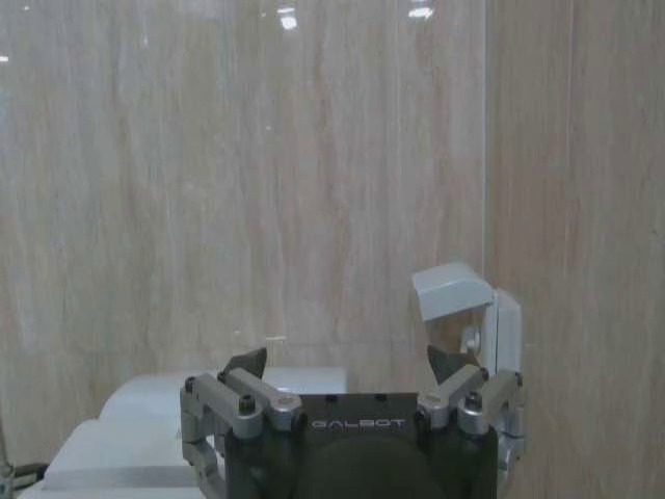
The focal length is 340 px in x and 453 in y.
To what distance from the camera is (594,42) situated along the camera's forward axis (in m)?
0.354

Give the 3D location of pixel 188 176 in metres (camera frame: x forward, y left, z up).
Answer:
(0.663, 0.290, 0.118)

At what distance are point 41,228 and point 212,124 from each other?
0.405m

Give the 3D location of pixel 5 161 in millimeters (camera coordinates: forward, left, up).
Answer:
(695, 684, 146)

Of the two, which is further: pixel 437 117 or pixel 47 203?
pixel 47 203

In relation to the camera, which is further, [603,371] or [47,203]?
[47,203]

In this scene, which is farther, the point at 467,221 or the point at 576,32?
the point at 467,221

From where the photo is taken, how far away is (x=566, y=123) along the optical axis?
0.398 meters

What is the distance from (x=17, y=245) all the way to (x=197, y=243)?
0.395 meters

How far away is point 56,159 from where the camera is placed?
0.683 meters

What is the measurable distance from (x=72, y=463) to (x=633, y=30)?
72.1cm

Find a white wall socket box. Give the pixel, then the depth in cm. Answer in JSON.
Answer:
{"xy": [453, 292], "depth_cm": 51.3}

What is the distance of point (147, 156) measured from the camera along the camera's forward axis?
66.5 centimetres

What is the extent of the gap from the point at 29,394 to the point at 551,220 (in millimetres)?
1026

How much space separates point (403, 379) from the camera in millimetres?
665

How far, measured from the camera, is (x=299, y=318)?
67.5cm

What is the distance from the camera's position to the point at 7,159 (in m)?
0.694

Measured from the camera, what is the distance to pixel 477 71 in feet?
2.014
